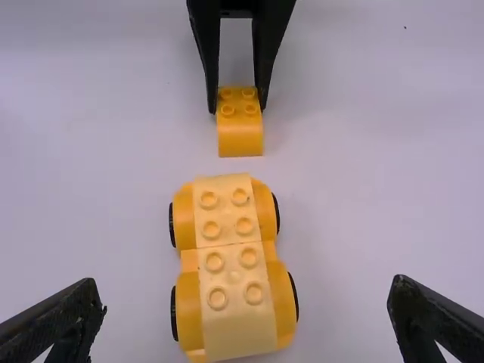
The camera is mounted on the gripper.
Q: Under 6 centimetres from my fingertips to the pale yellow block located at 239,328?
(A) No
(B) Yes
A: (B)
